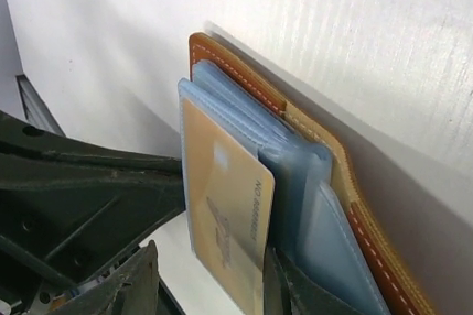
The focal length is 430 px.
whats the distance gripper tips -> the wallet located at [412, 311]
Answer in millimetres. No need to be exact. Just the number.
71
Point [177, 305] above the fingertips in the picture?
no
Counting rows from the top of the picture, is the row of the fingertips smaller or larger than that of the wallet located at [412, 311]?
smaller
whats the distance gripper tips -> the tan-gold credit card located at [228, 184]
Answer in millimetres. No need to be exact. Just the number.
26
